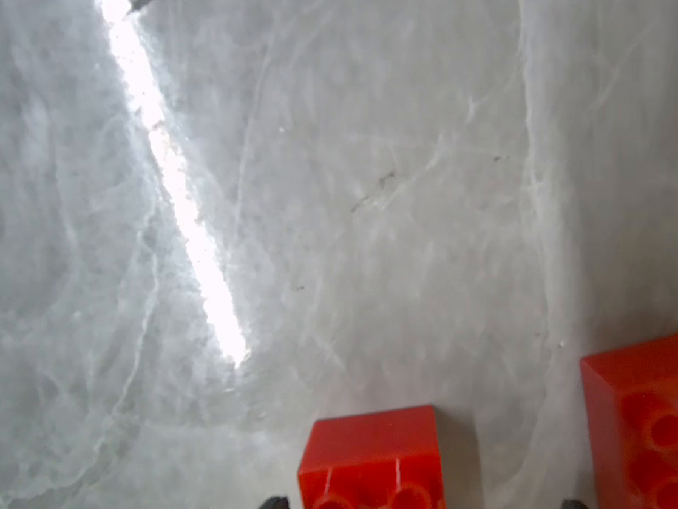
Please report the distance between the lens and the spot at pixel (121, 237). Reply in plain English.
That's 0.11 metres.
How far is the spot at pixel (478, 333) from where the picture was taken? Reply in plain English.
It's about 0.10 metres away.
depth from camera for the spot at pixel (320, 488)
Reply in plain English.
I'd say 0.09 metres.
